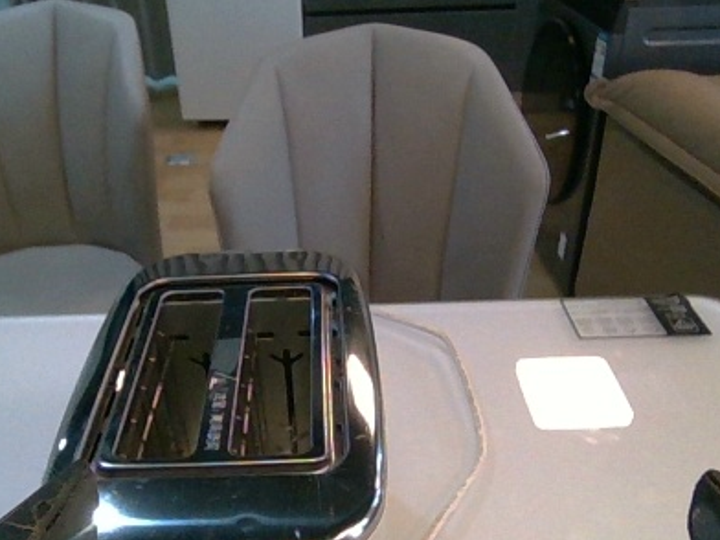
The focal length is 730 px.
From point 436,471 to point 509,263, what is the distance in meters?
0.584

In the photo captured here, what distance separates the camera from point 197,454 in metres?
0.310

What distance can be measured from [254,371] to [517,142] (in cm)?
72.1

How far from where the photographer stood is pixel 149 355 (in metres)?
0.393

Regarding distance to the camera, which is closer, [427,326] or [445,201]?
[427,326]

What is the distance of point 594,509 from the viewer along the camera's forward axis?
52.9 centimetres

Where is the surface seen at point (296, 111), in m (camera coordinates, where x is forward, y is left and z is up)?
(1.079, 0.093, 0.229)

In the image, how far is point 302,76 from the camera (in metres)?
1.071

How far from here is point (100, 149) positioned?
4.406 ft

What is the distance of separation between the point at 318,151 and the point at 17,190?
67.6 centimetres

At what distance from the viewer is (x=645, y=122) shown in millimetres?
1642

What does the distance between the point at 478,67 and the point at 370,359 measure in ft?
2.564

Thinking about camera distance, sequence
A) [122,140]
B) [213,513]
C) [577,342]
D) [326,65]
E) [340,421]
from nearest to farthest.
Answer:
[213,513], [340,421], [577,342], [326,65], [122,140]

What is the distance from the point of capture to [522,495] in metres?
0.541

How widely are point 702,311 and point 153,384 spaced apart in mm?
599

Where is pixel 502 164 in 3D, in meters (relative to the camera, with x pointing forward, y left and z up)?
(1.061, -0.201, 0.148)

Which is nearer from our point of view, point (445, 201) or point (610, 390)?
point (610, 390)

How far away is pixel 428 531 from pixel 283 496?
248 millimetres

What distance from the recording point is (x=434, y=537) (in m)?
0.503

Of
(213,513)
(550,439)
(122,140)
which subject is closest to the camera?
(213,513)

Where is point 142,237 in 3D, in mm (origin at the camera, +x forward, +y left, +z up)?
(1388, 415, 60)

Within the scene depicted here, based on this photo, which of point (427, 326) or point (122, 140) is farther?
point (122, 140)

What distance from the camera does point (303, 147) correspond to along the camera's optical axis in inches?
43.12
